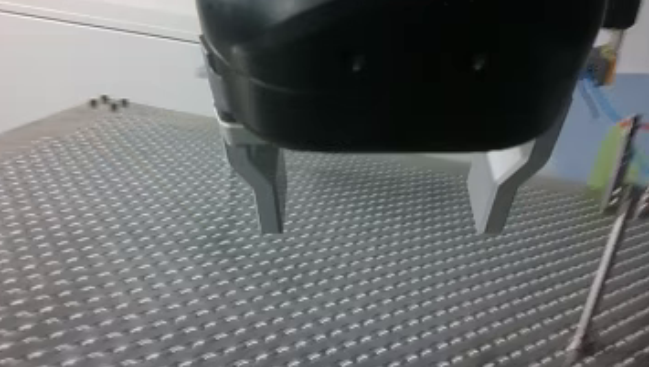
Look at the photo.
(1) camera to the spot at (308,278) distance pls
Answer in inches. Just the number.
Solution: 17
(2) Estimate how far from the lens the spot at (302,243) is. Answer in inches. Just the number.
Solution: 19
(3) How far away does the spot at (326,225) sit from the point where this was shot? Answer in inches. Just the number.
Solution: 20
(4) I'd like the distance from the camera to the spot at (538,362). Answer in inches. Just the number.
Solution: 14
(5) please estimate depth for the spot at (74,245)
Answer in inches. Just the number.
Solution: 17
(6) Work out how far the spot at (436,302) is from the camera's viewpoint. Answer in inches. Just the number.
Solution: 17
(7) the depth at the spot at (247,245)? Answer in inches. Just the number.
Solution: 18
